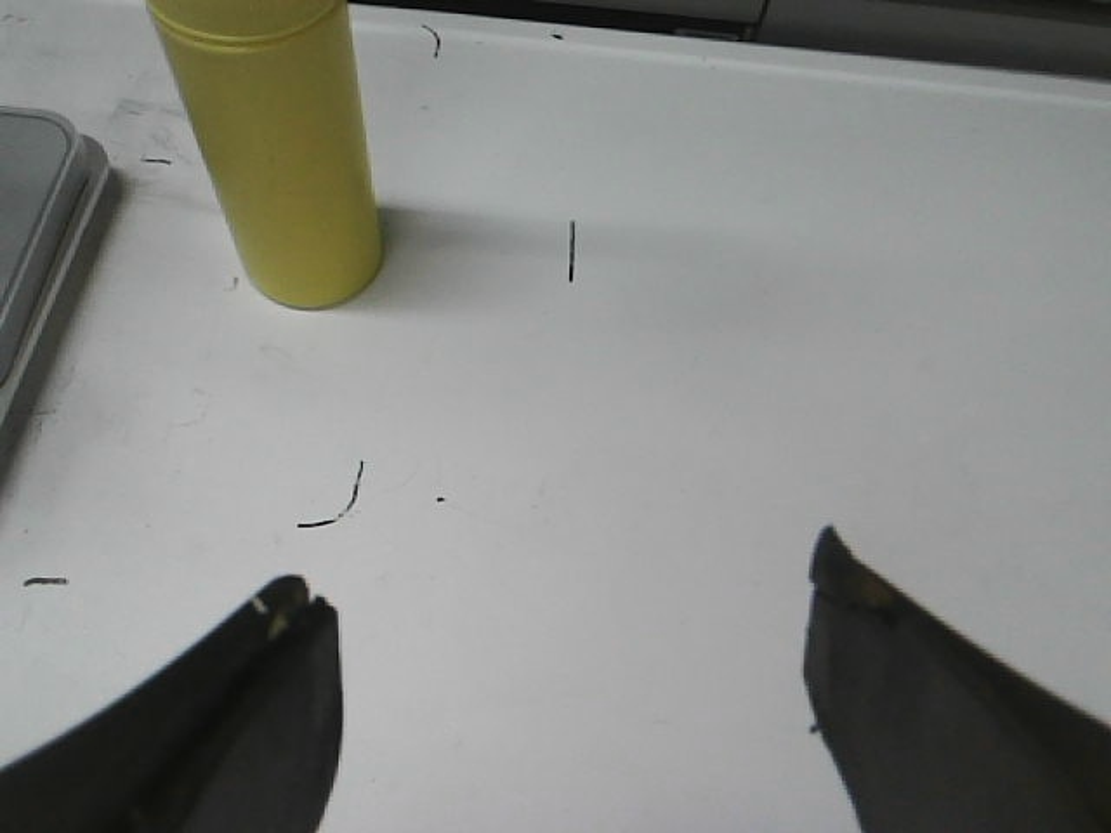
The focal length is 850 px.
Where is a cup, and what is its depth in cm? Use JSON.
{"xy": [264, 68], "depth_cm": 27.4}
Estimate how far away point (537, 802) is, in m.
0.30
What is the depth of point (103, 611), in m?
0.32
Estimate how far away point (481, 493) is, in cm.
35.5
